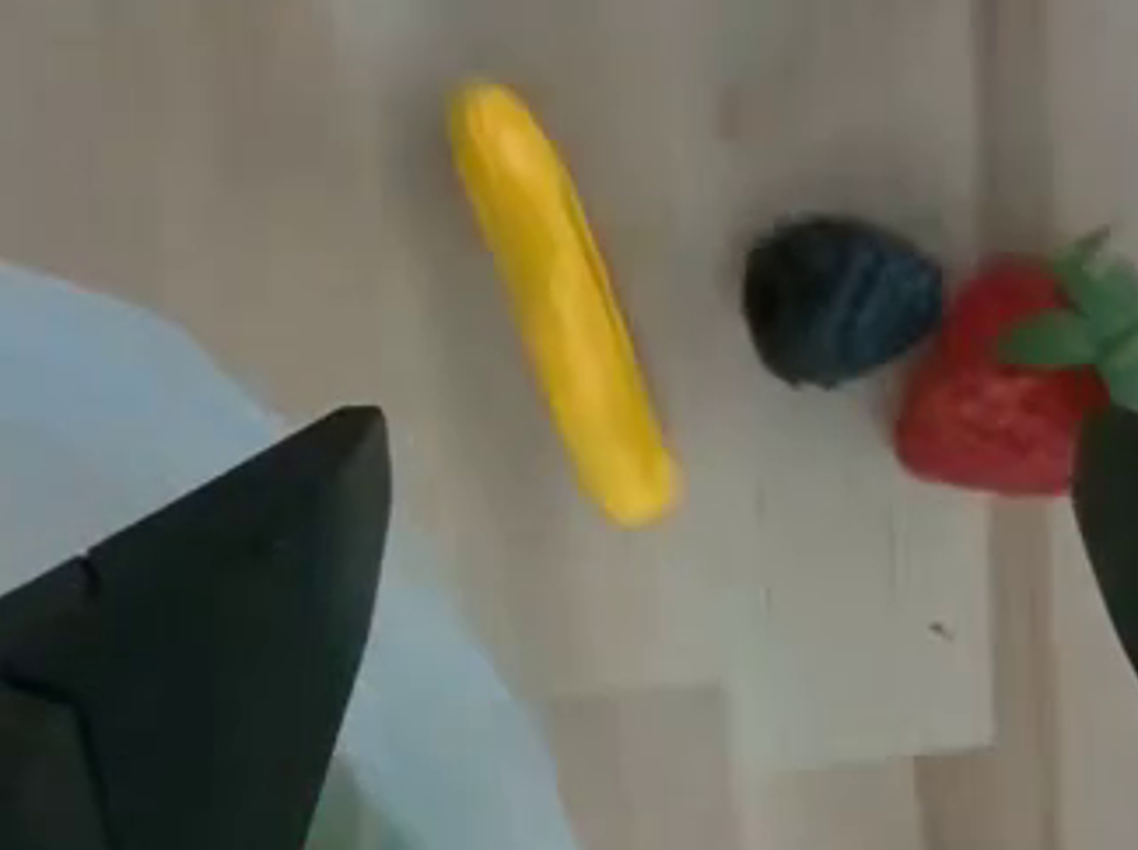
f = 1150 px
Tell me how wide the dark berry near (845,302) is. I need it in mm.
28 mm
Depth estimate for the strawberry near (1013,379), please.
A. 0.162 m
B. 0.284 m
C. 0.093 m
A.
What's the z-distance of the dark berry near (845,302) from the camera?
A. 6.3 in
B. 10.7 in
A.
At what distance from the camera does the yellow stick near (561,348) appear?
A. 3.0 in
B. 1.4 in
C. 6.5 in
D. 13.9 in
C.
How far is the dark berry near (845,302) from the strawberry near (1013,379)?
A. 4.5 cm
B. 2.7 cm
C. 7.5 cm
B.
